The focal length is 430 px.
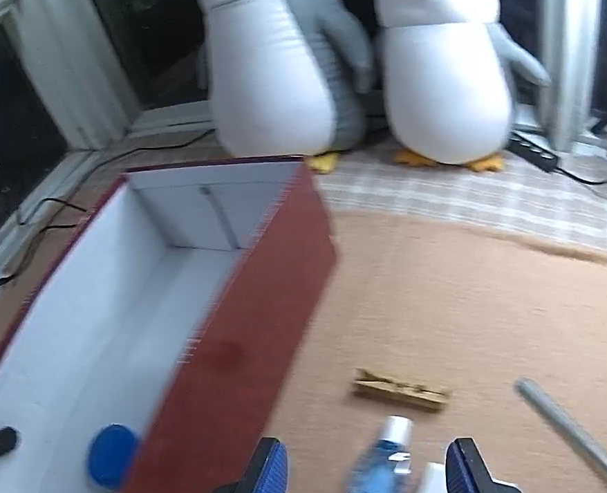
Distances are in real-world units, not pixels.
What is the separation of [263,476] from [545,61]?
0.433 meters

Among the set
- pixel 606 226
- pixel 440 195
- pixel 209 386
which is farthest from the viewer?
pixel 440 195

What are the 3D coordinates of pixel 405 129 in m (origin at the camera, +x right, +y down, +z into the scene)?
(0.093, -0.115, 0.393)

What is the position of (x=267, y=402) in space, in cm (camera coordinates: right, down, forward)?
(-2.5, 9.8, 25.8)

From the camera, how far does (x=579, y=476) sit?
7.11 inches

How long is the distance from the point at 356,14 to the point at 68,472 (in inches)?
19.70

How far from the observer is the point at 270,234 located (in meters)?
0.251

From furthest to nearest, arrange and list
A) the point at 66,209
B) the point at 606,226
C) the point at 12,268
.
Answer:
the point at 66,209 > the point at 12,268 > the point at 606,226

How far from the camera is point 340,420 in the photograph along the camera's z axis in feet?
0.830

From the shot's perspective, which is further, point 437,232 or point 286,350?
point 437,232

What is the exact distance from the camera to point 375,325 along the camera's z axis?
297 mm

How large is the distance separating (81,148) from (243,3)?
50.5 cm

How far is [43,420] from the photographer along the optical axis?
0.942ft

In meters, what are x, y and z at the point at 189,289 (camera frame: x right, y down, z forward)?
(-0.103, 0.036, 0.378)

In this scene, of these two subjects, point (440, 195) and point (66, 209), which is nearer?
point (440, 195)

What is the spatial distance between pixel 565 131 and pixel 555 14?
0.128 m

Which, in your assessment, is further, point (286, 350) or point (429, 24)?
point (429, 24)

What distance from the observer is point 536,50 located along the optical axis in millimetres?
365

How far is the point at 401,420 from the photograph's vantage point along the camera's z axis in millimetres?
231

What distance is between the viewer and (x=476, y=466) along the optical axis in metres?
0.087

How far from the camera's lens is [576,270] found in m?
0.281

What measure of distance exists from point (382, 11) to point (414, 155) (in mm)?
152

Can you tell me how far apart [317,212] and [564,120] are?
0.280 meters
